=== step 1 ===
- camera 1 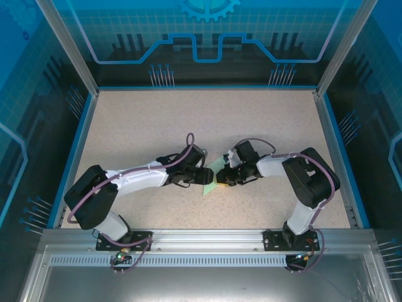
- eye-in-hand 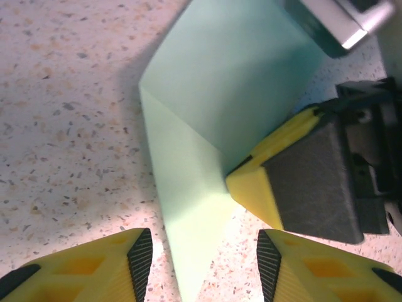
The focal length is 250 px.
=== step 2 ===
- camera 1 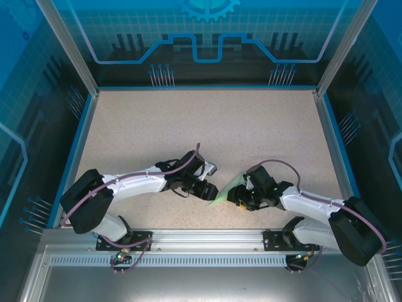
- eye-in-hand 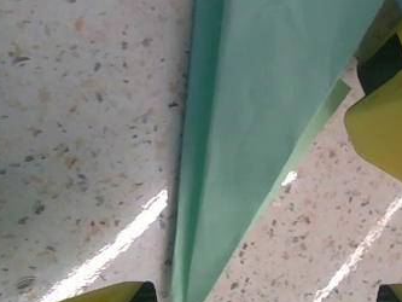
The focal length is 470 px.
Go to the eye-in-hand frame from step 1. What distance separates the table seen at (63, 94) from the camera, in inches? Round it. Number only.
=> 5
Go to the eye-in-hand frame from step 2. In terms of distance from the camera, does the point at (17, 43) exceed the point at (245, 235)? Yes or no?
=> No
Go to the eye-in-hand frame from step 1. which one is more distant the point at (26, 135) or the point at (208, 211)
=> point at (208, 211)
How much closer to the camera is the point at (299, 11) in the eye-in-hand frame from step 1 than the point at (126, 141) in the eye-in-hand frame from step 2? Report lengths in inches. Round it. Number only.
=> 1
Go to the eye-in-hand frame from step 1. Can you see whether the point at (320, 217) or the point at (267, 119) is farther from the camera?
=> point at (267, 119)
